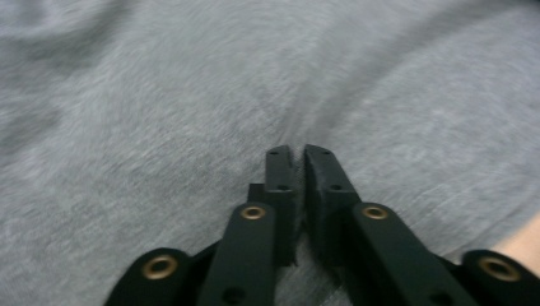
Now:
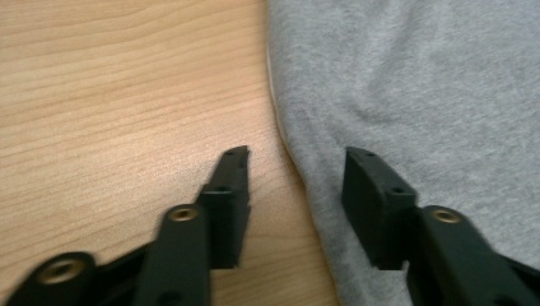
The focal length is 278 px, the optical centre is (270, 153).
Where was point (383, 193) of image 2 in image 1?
on the gripper
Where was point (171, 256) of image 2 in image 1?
on the gripper
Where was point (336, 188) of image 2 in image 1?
moved
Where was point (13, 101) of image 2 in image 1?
out of view
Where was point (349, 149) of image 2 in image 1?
on the gripper
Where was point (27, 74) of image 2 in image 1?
out of view
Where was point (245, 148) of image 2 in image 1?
on the gripper
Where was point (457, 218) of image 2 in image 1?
on the gripper
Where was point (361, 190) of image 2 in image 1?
on the gripper
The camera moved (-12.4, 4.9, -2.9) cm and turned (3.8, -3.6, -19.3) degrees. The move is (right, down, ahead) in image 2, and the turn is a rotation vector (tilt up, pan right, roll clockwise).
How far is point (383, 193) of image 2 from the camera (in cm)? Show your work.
Match in image 1: it moves with the camera, so can't triangulate
Depth ≈ 7.0 cm
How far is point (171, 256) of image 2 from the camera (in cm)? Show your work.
Match in image 1: it moves with the camera, so can't triangulate
Depth ≈ 5.4 cm
